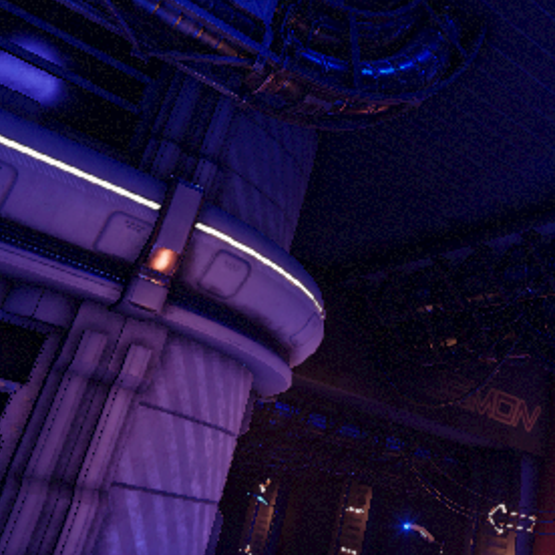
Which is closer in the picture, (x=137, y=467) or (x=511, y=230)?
(x=137, y=467)

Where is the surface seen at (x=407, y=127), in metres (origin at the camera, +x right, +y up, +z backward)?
(2.50, 2.89, -11.83)

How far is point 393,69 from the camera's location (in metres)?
7.95

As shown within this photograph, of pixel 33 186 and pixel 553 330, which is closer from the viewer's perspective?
pixel 33 186

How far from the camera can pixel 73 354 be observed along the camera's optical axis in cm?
861

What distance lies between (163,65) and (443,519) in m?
23.1

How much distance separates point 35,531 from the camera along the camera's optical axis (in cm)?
818

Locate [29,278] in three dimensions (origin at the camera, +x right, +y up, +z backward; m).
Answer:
(-2.91, 0.05, -8.45)

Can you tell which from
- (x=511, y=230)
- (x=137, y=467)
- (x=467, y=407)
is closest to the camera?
(x=137, y=467)

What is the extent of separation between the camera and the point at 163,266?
850 centimetres

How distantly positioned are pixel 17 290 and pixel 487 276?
36.4ft

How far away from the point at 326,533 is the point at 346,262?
63.6 ft

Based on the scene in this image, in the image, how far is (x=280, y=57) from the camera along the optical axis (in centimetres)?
681

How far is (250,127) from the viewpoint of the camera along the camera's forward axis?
1063cm

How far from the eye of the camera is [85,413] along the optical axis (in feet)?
28.7

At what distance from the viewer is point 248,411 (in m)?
12.7

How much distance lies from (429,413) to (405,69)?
1527cm

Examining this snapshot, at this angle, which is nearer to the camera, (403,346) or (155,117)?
(155,117)

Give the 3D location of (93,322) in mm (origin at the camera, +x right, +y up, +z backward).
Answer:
(-2242, -508, -8777)

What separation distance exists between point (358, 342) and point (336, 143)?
890 centimetres

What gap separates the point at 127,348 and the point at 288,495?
31.2 metres

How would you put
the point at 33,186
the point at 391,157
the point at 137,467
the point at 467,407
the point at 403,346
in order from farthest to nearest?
the point at 467,407
the point at 403,346
the point at 391,157
the point at 137,467
the point at 33,186

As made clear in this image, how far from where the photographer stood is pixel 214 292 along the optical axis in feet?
29.9
